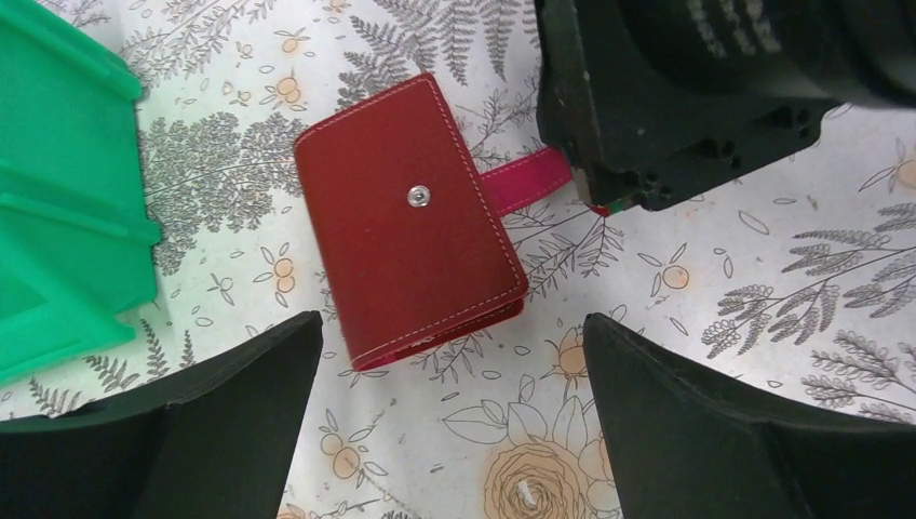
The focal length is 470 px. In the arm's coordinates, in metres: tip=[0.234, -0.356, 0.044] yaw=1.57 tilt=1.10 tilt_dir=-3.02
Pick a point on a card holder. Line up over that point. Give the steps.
Card holder: pixel (428, 281)
Spot straight below the gripper: (468, 328)
Offset right in the image ≈ -0.015 m
Offset up in the image ≈ 0.018 m
Image right, in the arm's axes = (cos(yaw), sin(yaw)) = (cos(1.57), sin(1.57)) = (0.001, 1.000)
Image up, in the arm's axes = (-sin(yaw), cos(yaw)) = (-1.000, 0.001)
Move = offset right × image right + offset up × image up = -0.015 × (0.001, 1.000) + 0.018 × (-1.000, 0.001) = (-0.018, -0.015) m
New position = tip + move = (0.234, -0.356) + (-0.018, -0.015) = (0.216, -0.371) m
Distance to move = √((-0.018)² + (-0.015)²) = 0.023 m
Lined up before the move (within 0.02 m)? 0.023 ≥ 0.02, so no
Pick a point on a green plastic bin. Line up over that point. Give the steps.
Green plastic bin: pixel (78, 231)
Spot straight below the gripper: (468, 328)
Offset right in the image ≈ -0.162 m
Offset up in the image ≈ 0.040 m
Image right, in the arm's axes = (cos(yaw), sin(yaw)) = (cos(1.57), sin(1.57)) = (0.001, 1.000)
Image up, in the arm's axes = (-sin(yaw), cos(yaw)) = (-1.000, 0.001)
Move = offset right × image right + offset up × image up = -0.162 × (0.001, 1.000) + 0.040 × (-1.000, 0.001) = (-0.040, -0.162) m
New position = tip + move = (0.234, -0.356) + (-0.040, -0.162) = (0.194, -0.518) m
Distance to move = √((-0.040)² + (-0.162)²) = 0.167 m
Lined up before the move (within 0.02 m)? 0.167 ≥ 0.02, so no
